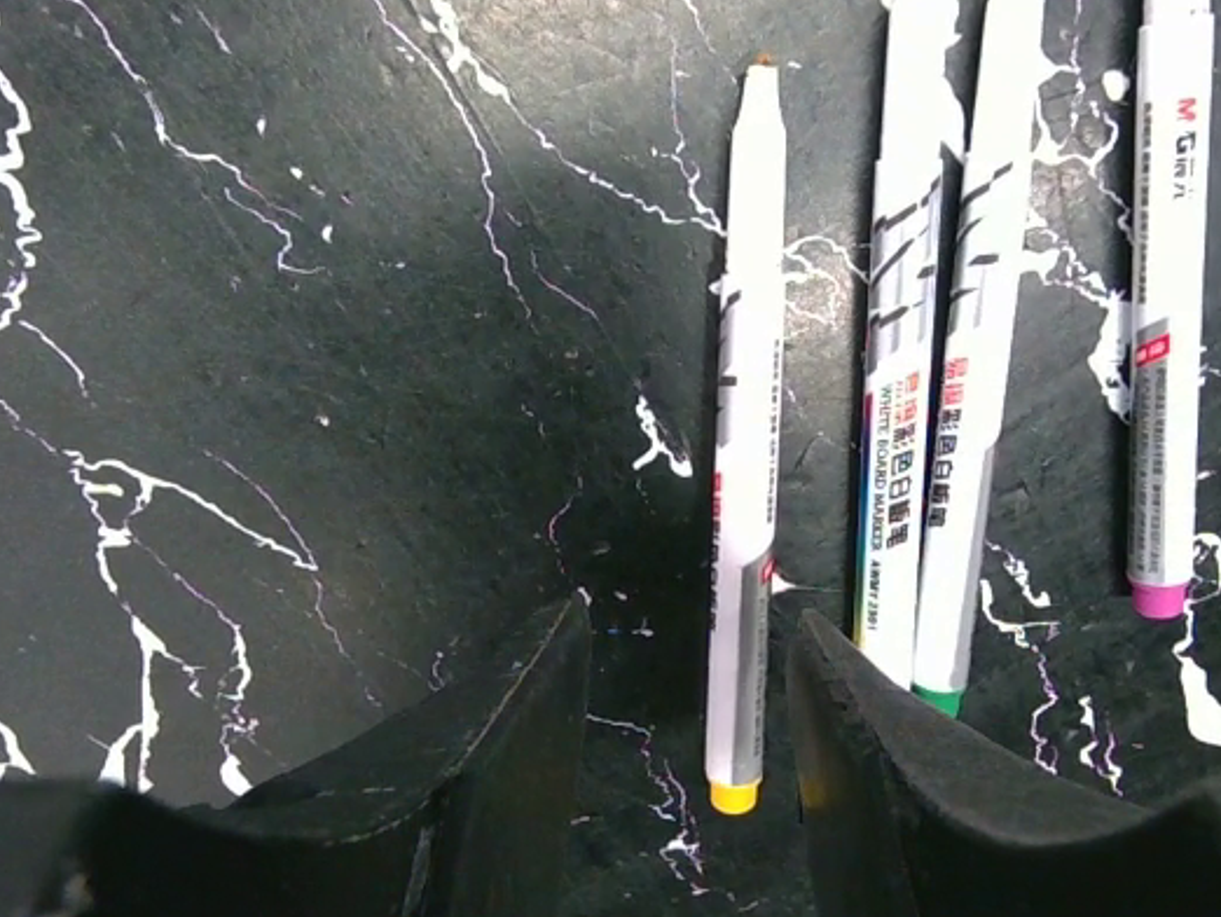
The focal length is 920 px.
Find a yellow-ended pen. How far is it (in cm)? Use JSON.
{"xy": [744, 438], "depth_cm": 14.7}
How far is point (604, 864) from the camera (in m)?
0.19
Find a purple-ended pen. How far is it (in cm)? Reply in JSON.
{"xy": [1163, 288], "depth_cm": 14.5}
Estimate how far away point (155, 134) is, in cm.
13.0
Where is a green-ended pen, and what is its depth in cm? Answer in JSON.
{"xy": [974, 359], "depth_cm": 14.5}
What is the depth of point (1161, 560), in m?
0.16
